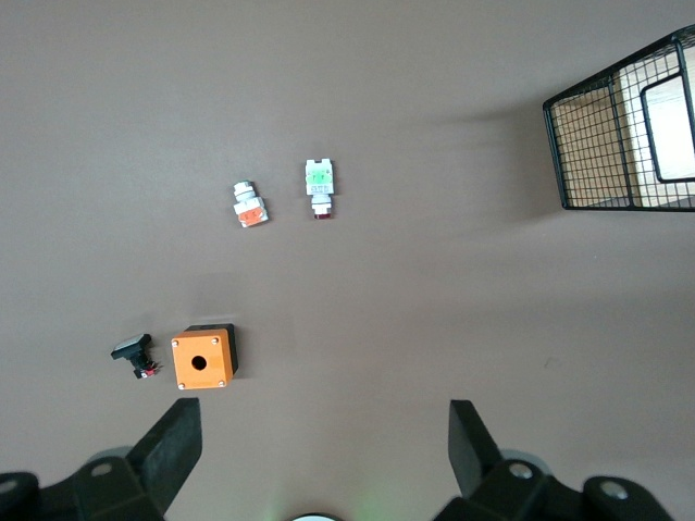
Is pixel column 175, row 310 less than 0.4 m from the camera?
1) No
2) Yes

1

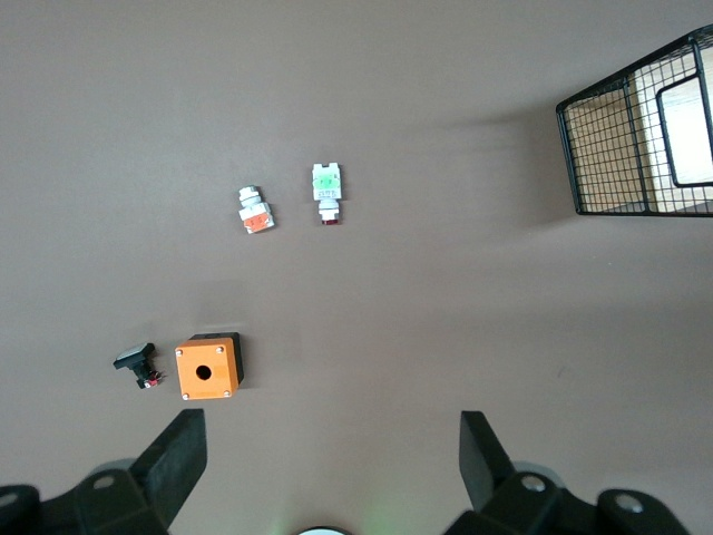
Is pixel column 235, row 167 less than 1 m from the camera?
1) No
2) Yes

2

